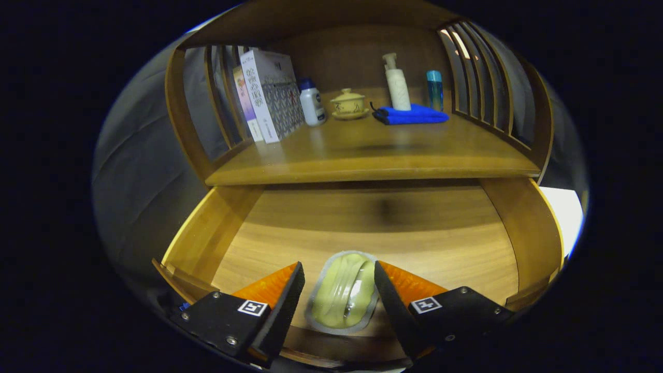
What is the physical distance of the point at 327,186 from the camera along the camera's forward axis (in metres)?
0.339

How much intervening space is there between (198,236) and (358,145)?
29.1cm

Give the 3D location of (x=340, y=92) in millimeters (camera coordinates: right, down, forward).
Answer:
(14, -320, 395)

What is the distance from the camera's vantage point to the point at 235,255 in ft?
0.750

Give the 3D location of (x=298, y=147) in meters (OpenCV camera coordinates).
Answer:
(-0.060, -0.084, 0.258)

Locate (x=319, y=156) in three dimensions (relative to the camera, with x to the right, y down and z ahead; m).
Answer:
(-0.020, -0.055, 0.214)

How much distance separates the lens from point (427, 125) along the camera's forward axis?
10.29 inches

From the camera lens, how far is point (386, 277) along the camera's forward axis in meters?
0.108

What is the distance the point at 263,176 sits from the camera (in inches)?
7.96

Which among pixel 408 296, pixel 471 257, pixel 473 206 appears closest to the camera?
pixel 408 296

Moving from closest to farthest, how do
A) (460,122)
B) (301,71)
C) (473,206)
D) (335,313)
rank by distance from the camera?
1. (335,313)
2. (473,206)
3. (460,122)
4. (301,71)

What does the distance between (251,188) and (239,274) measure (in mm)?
201

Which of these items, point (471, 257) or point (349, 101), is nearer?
point (471, 257)

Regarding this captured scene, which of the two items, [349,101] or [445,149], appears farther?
[349,101]

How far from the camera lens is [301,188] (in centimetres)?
34.8

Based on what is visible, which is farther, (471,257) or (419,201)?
(419,201)

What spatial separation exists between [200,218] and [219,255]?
7.9cm

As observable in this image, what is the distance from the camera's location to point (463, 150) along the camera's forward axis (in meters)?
0.167

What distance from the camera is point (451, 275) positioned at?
147 mm

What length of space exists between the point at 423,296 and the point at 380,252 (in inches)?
5.05

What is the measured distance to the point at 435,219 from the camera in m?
0.224

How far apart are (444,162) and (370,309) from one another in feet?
0.615

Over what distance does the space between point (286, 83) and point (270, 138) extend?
0.167m
